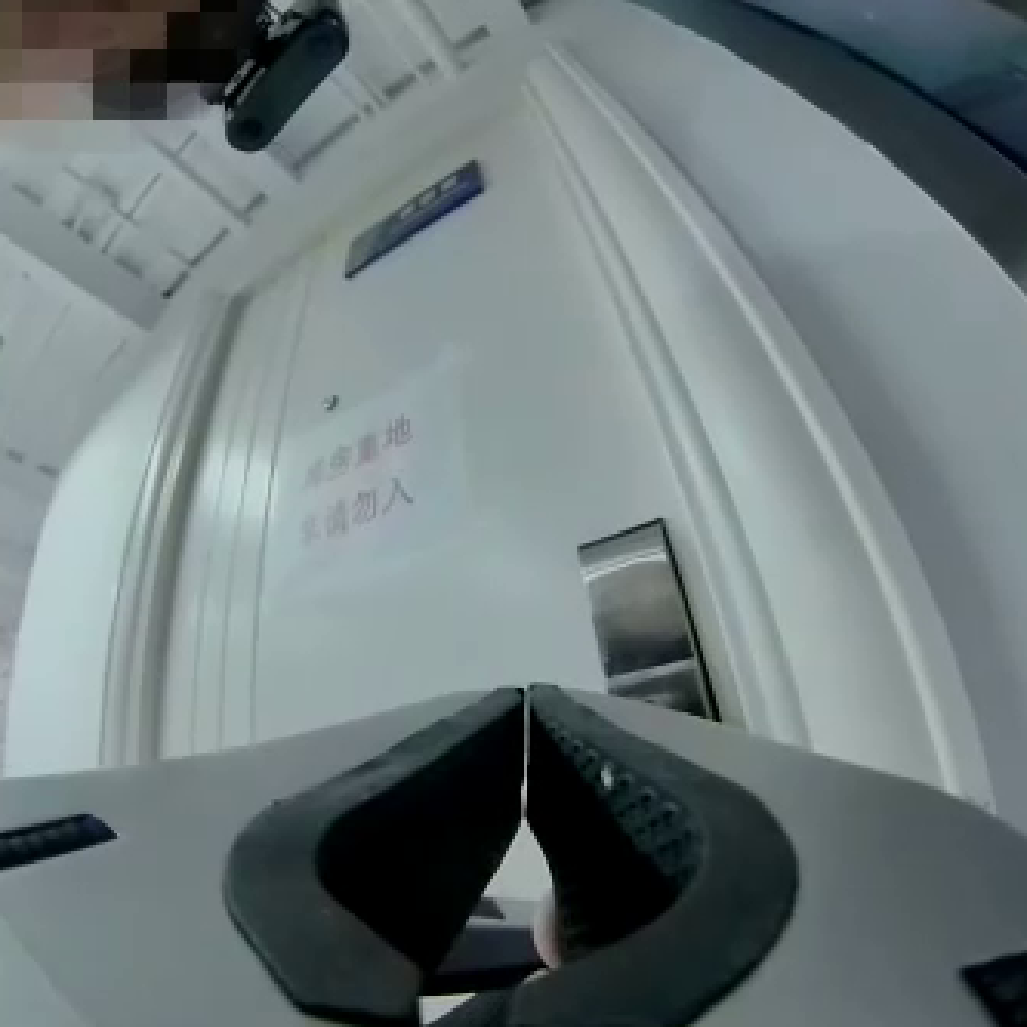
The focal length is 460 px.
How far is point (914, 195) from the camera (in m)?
0.274
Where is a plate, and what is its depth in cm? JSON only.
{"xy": [643, 615], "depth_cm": 30.1}
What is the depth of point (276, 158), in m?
1.111
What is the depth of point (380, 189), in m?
0.842
